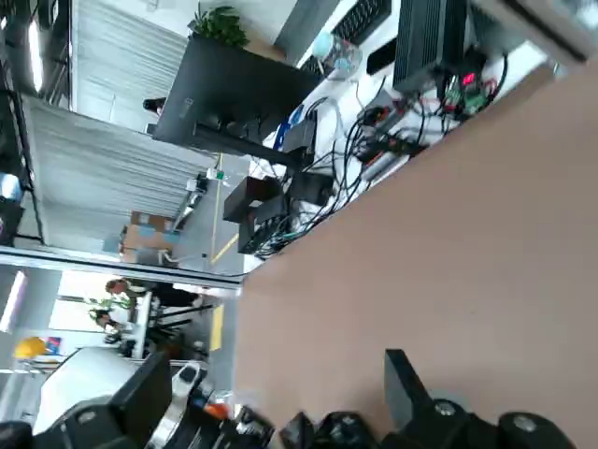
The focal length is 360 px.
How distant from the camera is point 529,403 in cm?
41.7

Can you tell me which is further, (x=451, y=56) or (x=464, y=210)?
(x=451, y=56)

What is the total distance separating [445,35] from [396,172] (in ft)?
0.809

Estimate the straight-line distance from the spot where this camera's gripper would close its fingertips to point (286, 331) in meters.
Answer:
0.836

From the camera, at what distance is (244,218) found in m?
1.287

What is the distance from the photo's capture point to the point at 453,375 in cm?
50.9

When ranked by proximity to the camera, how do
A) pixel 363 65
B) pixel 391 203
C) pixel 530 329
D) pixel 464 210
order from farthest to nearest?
pixel 363 65
pixel 391 203
pixel 464 210
pixel 530 329

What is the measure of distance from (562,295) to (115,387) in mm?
472

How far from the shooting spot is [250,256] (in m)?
1.341

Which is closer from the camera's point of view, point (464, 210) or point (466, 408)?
point (466, 408)

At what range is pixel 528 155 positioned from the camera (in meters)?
0.481

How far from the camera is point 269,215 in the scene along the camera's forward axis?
1.108 metres

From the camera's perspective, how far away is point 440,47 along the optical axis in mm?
603

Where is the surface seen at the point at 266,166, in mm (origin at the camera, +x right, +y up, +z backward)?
(-121, 213, -1306)

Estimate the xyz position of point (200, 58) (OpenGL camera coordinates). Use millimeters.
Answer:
(-226, 379, -814)

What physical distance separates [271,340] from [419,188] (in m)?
0.619

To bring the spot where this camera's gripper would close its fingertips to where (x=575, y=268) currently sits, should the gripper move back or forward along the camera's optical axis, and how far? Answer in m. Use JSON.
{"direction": "forward", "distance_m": 0.249}

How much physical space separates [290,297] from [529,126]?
2.251ft

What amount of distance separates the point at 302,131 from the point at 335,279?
1.645 feet

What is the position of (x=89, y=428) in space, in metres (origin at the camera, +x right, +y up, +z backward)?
(-0.054, -0.052, -0.092)

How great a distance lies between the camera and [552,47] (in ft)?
1.357

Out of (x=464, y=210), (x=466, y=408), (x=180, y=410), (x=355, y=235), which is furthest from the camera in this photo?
(x=355, y=235)

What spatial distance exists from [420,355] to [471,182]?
0.279 metres

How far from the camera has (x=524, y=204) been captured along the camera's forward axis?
1.544 ft

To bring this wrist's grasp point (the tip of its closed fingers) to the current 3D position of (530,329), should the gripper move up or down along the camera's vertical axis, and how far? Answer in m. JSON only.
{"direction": "down", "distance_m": 0.070}

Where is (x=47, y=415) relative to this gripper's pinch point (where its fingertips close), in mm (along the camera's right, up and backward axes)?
(-201, -102, -142)

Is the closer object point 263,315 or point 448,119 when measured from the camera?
point 448,119
